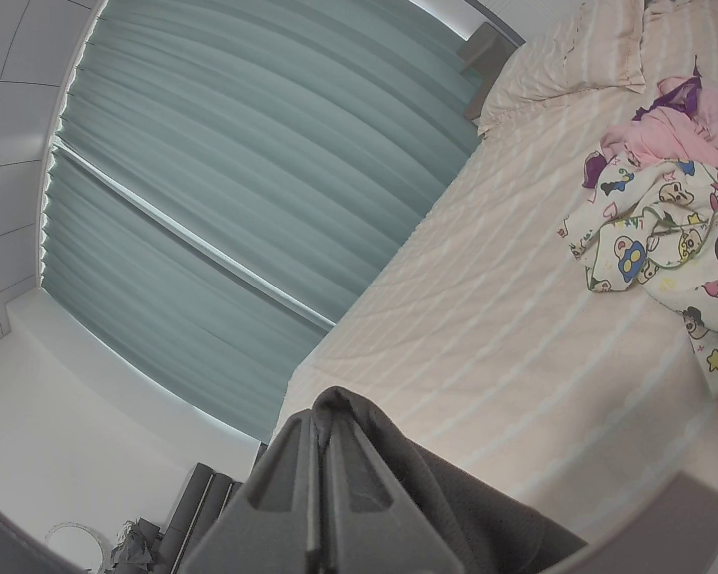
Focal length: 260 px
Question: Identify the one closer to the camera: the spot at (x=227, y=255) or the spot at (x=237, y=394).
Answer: The spot at (x=227, y=255)

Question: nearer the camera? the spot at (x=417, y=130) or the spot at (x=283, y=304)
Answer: The spot at (x=417, y=130)

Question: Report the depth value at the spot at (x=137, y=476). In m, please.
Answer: Approximately 1.33 m

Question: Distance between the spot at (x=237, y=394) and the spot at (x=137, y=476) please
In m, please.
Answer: Approximately 1.15 m

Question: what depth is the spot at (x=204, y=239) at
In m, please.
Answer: Approximately 1.38 m

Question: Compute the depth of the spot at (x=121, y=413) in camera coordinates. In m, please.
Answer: Approximately 1.52 m

